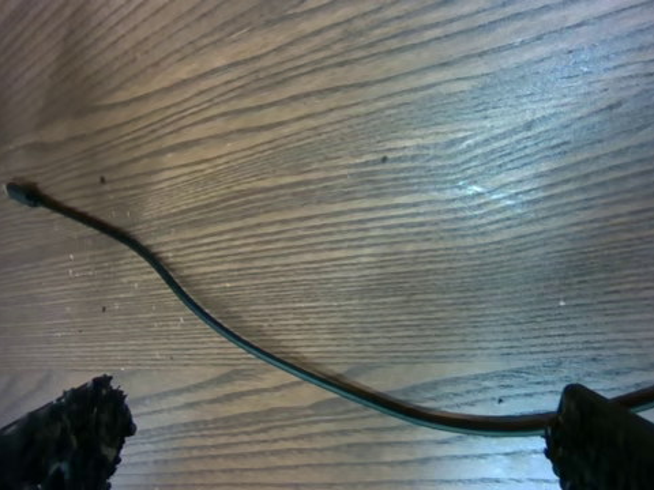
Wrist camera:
Let me know the depth of the point at [575, 410]. Roughly is fine. Reply in plain English.
Answer: The point at [575, 410] lies at roughly 9 centimetres from the camera.
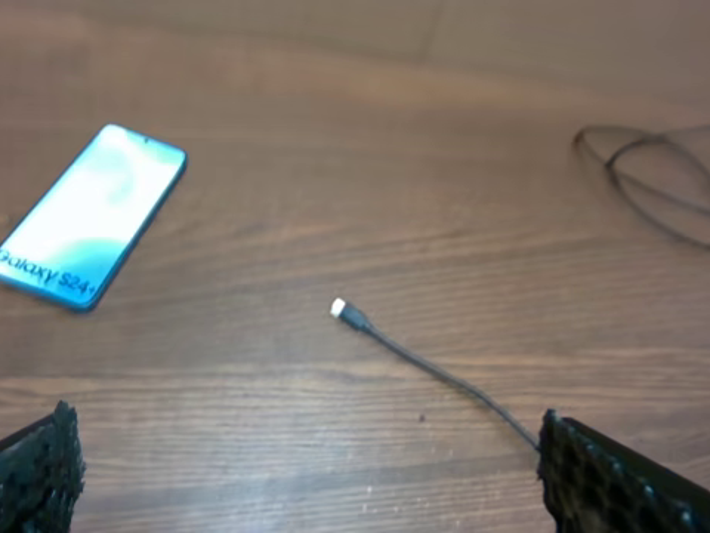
Let me know the depth of the point at [201, 159]. Roughly is fine. Reply in plain English.
Answer: The point at [201, 159] lies at roughly 40 centimetres from the camera.
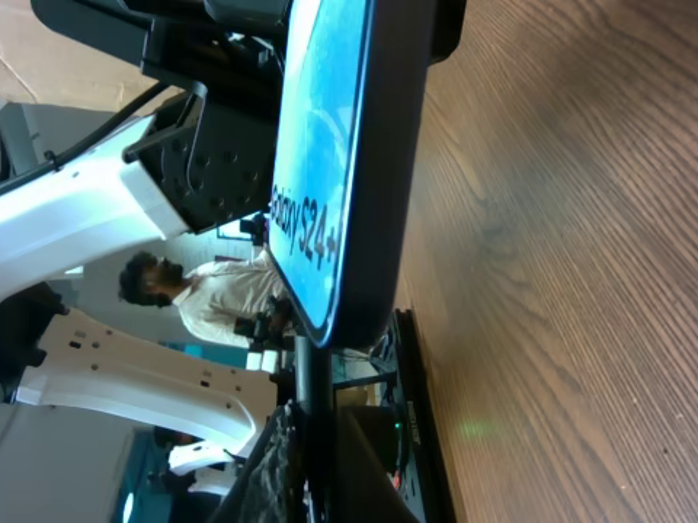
Let me know the depth of the point at [614, 31]. Roughly is fine. Reply in plain English.
Answer: The point at [614, 31] lies at roughly 26 centimetres from the camera.
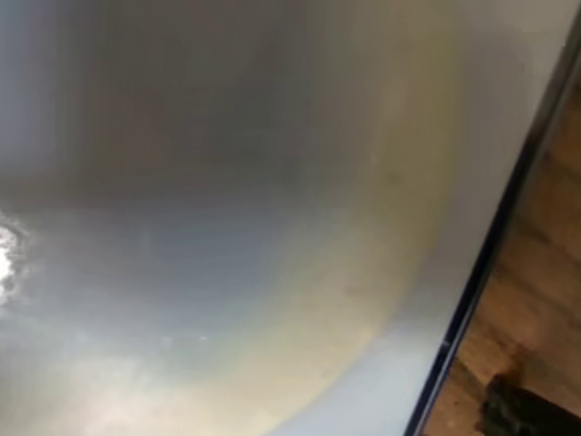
Let me know the depth of the point at [549, 245]. Roughly is fine. Reply in plain English.
Answer: The point at [549, 245] lies at roughly 9 centimetres from the camera.
